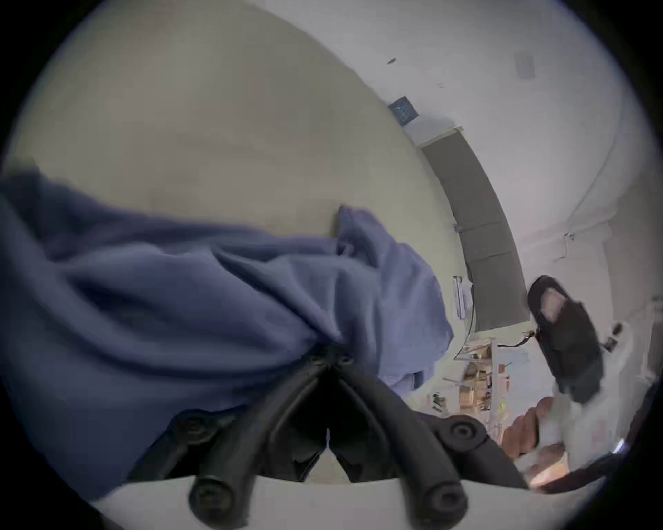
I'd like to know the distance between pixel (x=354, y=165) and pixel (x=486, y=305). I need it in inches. around 34.6 inches
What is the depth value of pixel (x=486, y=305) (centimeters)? around 69.9 centimeters
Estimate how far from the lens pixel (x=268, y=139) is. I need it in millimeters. around 132 millimeters
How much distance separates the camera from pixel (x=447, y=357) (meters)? around 0.378 meters
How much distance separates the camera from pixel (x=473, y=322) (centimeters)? around 68.3 centimeters
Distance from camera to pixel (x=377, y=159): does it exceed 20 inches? no
